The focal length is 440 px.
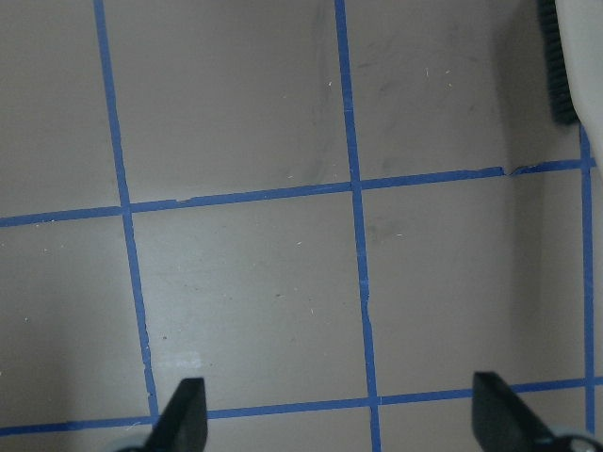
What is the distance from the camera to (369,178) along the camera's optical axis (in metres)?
0.455

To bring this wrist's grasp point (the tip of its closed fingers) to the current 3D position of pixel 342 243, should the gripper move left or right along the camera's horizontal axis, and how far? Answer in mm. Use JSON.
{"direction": "right", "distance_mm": 30}

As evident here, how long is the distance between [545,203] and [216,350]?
384 mm

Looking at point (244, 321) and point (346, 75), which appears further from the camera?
point (244, 321)

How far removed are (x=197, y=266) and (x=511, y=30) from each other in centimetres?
40.2

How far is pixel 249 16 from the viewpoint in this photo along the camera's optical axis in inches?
17.23

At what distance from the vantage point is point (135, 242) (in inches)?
18.38

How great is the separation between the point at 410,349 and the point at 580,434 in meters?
0.217

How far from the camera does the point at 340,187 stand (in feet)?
1.500

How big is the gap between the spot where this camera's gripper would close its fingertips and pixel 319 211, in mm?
309

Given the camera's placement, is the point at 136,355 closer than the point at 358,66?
No

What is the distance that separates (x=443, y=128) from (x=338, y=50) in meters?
0.133

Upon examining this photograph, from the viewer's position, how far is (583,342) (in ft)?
1.550

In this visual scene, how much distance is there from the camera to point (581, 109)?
0.397 meters

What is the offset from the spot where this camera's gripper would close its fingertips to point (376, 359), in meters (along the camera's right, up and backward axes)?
(0.068, -0.086, -0.318)

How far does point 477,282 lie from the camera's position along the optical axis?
1.531ft

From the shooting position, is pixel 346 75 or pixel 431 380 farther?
pixel 431 380

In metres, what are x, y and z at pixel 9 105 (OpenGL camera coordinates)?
(-0.304, 0.126, -0.451)

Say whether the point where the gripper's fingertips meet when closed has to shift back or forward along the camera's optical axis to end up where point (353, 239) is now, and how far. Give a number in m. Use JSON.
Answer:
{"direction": "forward", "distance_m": 0.303}

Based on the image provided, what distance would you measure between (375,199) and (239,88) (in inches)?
7.08

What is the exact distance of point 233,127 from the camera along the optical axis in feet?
1.479

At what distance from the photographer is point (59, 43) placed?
44.3 cm

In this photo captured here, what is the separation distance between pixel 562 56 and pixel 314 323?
0.374 m

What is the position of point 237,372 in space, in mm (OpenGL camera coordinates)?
(-72, -160, -482)

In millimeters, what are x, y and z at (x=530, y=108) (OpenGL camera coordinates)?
(232, 121, -445)
